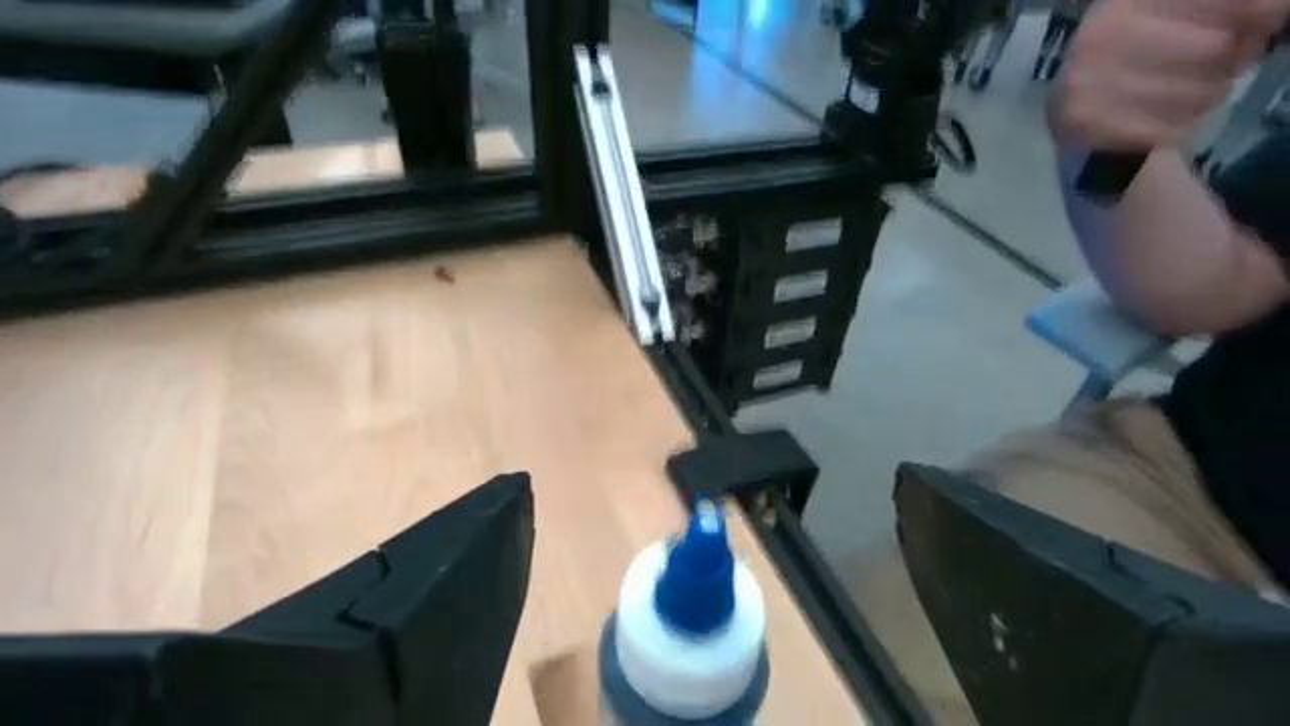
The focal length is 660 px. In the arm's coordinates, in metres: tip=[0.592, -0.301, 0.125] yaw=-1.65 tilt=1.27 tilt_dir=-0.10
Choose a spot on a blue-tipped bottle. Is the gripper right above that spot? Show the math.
Blue-tipped bottle: at (686, 626)
Where the gripper would land: below the picture
Error right in the picture ≈ -0.003 m
Error up in the picture ≈ -0.014 m (as if seen from straight overhead; perspective puts the point's pixel above the landing spot)
Picture right, in the arm's axes = (cos(yaw), sin(yaw)) = (cos(-1.65), sin(-1.65)) = (-0.079, -0.997)
Picture up, in the arm's axes = (-sin(yaw), cos(yaw)) = (0.997, -0.079)
Move = error right × picture right + error up × picture up = -0.003 × (-0.079, -0.997) + (-0.014) × (0.997, -0.079) = (-0.014, 0.004) m
Target = tip + move = (0.592, -0.301) + (-0.014, 0.004) = (0.578, -0.297) m
Length of the move = √((-0.014)² + 0.004²) = 0.015 m
Lined up (within 0.02 m)? 0.015 < 0.02, so yes
